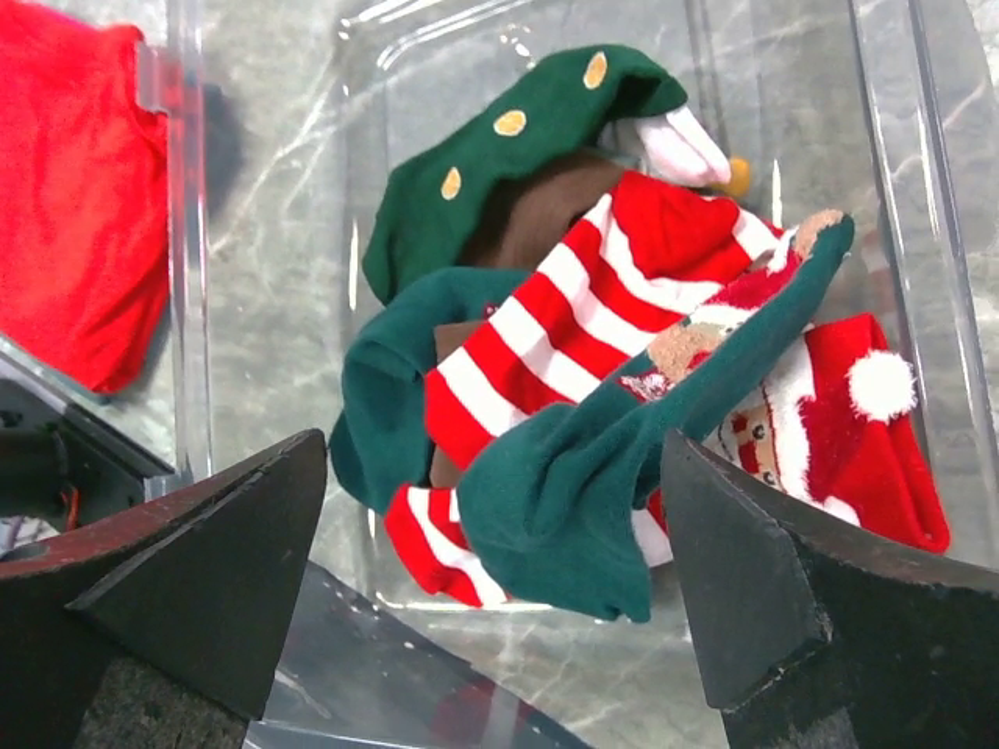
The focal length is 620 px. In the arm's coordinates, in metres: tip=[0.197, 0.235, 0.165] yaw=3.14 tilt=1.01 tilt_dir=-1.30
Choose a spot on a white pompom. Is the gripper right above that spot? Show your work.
White pompom: pixel (882, 384)
Going straight down, the gripper lands at: (560, 442)
Error right in the picture ~ 0.092 m
Error up in the picture ~ 0.017 m
Picture right, in the arm's axes = (cos(yaw), sin(yaw)) = (cos(3.14), sin(3.14)) = (-1.000, 0.002)
Picture up, in the arm's axes = (-sin(yaw), cos(yaw)) = (-0.002, -1.000)
Move = error right * picture right + error up * picture up = 0.092 * (-1.000, 0.002) + 0.017 * (-0.002, -1.000) = (-0.092, -0.017) m
Goal = tip + move = (0.197, 0.235) + (-0.092, -0.017) = (0.105, 0.218) m
Distance to move = sqrt((-0.092)**2 + (-0.017)**2) = 0.094 m
Lined up (within 0.02 m)? 0.094 >= 0.02, so no
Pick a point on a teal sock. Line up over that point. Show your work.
Teal sock: pixel (625, 468)
Going straight down, the gripper lands at: (560, 442)
Error right in the picture ~ 0.021 m
Error up in the picture ~ -0.008 m
Picture right, in the arm's axes = (cos(yaw), sin(yaw)) = (cos(3.14), sin(3.14)) = (-1.000, 0.002)
Picture up, in the arm's axes = (-sin(yaw), cos(yaw)) = (-0.002, -1.000)
Move = error right * picture right + error up * picture up = 0.021 * (-1.000, 0.002) + (-0.008) * (-0.002, -1.000) = (-0.021, 0.008) m
Goal = tip + move = (0.197, 0.235) + (-0.021, 0.008) = (0.176, 0.243) m
Distance to move = sqrt((-0.021)**2 + 0.008**2) = 0.022 m
Lined up to begin with (within 0.02 m)? 0.022 >= 0.02, so no
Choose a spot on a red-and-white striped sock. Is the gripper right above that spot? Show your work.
Red-and-white striped sock: pixel (531, 367)
Going straight down, the gripper lands at: (560, 442)
Error right in the picture ~ -0.028 m
Error up in the picture ~ 0.029 m
Picture right, in the arm's axes = (cos(yaw), sin(yaw)) = (cos(3.14), sin(3.14)) = (-1.000, 0.002)
Picture up, in the arm's axes = (-sin(yaw), cos(yaw)) = (-0.002, -1.000)
Move = error right * picture right + error up * picture up = -0.028 * (-1.000, 0.002) + 0.029 * (-0.002, -1.000) = (0.028, -0.029) m
Goal = tip + move = (0.197, 0.235) + (0.028, -0.029) = (0.225, 0.206) m
Distance to move = sqrt(0.028**2 + (-0.029)**2) = 0.040 m
Lined up (within 0.02 m)? 0.040 >= 0.02, so no
